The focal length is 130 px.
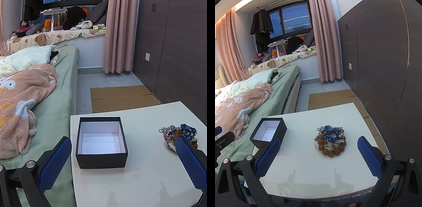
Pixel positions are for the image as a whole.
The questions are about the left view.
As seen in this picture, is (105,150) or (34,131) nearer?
(105,150)

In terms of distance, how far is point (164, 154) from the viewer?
0.29 meters

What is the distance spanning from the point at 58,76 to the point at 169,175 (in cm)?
70.5

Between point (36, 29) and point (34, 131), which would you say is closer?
point (34, 131)

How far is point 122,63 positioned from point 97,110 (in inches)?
36.06

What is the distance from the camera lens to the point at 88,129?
0.35 m

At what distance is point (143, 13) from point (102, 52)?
801 millimetres

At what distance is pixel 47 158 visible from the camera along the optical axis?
3.18 inches

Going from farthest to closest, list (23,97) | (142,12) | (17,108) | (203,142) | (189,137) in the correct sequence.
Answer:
(142,12) → (23,97) → (17,108) → (203,142) → (189,137)

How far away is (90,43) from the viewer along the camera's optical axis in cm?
166.8

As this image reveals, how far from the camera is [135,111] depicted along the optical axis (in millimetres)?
451

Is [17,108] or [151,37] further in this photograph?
[151,37]

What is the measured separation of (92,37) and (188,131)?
171.2 centimetres

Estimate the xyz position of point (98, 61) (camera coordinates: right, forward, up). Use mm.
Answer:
(-80, 1848, 611)

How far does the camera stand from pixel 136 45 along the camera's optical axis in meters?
1.70

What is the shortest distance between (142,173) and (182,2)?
3.954ft

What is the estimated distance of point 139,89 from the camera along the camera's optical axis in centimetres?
152.5

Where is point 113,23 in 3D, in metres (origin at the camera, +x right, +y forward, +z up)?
(0.099, 1.414, 1.012)

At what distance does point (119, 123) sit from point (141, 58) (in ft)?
4.93

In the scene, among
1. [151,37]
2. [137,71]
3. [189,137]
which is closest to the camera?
[189,137]

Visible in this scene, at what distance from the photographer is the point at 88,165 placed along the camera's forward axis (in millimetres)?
261

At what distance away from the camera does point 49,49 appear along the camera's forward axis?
880 mm

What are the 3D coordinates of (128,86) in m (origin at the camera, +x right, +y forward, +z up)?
(0.307, 1.587, 0.212)
